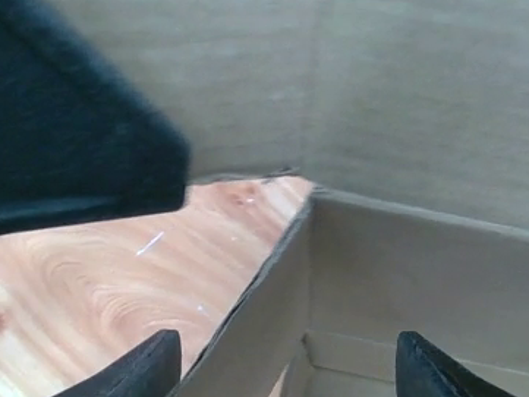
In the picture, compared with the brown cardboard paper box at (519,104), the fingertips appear lower.
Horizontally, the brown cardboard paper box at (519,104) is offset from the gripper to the right.
